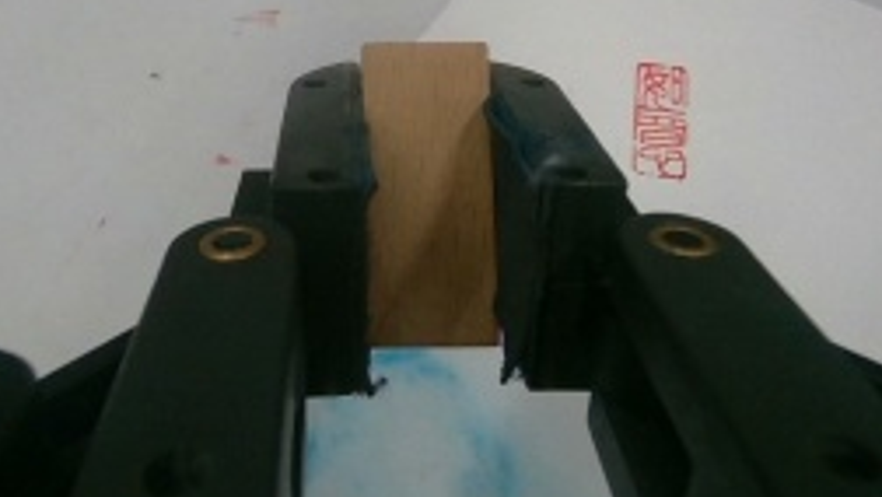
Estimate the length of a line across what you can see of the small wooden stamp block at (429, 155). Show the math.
Real size ≈ 3.9 cm
Edge pixels: (426, 42), (434, 343)
Size in the image = sqrt((434 - 426)^2 + (343 - 42)^2) = 301 px
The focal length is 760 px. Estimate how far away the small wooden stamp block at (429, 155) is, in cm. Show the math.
Depth = focal length * real size / size in the image = 760 * 3.9 / 301 = 9.8 cm
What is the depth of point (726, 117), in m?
0.190
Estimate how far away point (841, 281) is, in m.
0.175
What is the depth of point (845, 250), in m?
0.177
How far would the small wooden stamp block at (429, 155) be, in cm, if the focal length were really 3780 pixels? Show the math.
Depth = focal length * real size / size in the image = 3780 * 3.9 / 301 = 49.0 cm
